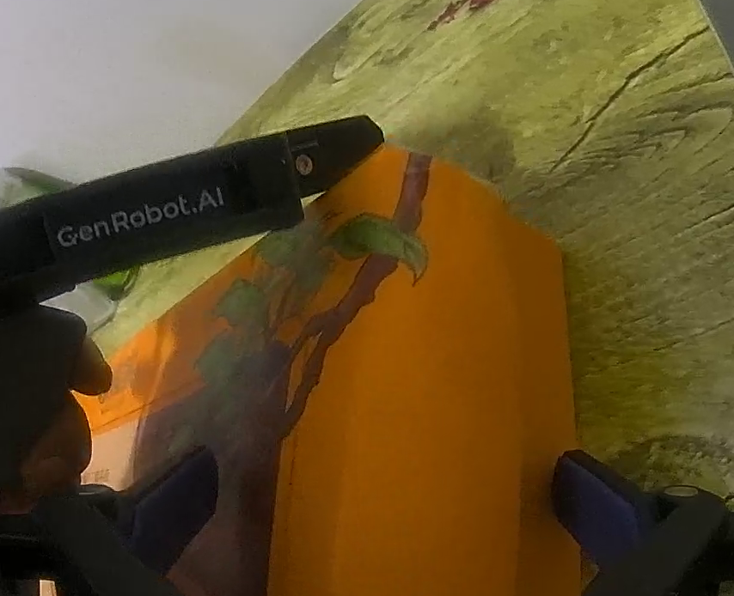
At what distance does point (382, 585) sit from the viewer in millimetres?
110

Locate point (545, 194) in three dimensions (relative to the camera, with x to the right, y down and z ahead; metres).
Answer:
(0.059, -0.034, 0.205)

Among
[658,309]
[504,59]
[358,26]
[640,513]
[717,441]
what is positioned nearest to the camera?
[640,513]

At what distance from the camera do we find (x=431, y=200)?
0.474 feet

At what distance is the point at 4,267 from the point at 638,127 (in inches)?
6.98

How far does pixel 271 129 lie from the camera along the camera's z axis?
1.300 feet

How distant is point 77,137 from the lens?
463 mm

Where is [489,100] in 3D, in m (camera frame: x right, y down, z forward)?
(0.048, -0.077, 0.242)

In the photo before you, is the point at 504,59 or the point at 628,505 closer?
the point at 628,505

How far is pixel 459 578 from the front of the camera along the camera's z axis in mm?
111

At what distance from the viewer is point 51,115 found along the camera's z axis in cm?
43.8

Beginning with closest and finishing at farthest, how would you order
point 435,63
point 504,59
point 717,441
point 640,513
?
point 640,513 < point 717,441 < point 504,59 < point 435,63

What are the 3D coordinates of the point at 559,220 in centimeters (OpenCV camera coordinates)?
(6.1, -2.5, 19.8)

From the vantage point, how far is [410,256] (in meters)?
0.138

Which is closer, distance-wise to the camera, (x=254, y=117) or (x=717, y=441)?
(x=717, y=441)

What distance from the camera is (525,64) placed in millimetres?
231

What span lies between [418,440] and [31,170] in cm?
49.7

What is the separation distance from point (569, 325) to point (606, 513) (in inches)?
3.23

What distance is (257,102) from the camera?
43.2 centimetres

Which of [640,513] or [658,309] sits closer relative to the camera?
[640,513]

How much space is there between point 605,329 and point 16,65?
1.377ft

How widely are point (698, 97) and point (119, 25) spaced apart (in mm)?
345

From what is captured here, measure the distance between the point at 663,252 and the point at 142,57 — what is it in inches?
14.17
